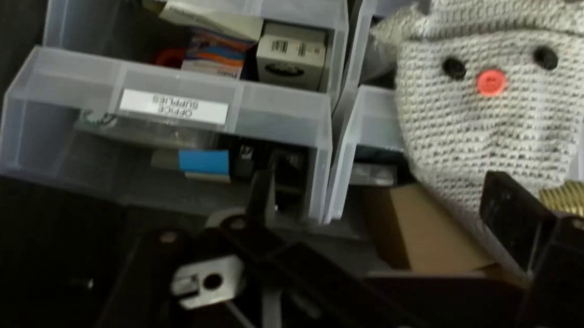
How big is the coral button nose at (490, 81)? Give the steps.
Actual size ≈ 2.0 cm
Endpoints: (489, 69), (493, 96)
Apparent size = √((493 - 489)² + (96 - 69)²) = 27 px
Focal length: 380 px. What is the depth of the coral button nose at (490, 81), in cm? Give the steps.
Distance from the camera = focal length × actual size / apparent size = 380 × 2.0 / 27 = 28.1 cm
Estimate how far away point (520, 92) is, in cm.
27.3
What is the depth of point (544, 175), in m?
0.285
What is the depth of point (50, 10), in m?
0.351
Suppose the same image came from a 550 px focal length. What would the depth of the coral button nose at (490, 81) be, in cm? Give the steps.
Distance from the camera = focal length × actual size / apparent size = 550 × 2.0 / 27 = 40.7 cm
